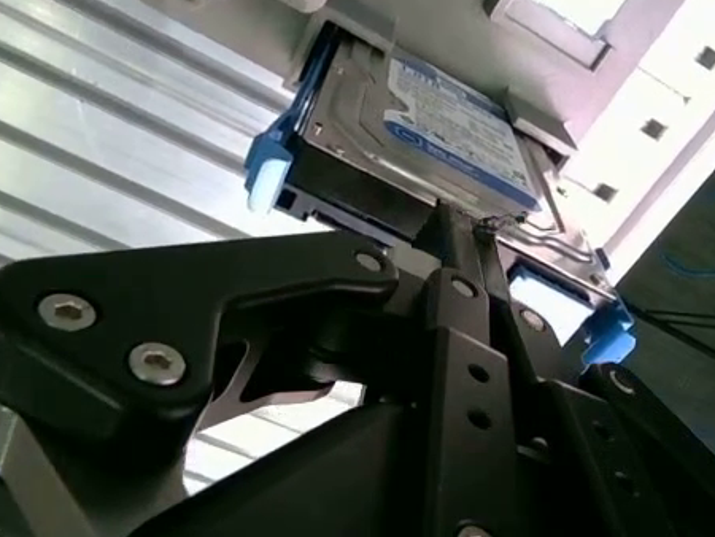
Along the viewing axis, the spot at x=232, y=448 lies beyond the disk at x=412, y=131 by 243 millimeters.
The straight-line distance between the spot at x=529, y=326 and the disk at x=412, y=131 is 94 millimeters.
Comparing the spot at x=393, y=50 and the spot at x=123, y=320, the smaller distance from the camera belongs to the spot at x=123, y=320.
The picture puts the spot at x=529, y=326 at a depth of 120 millimeters.
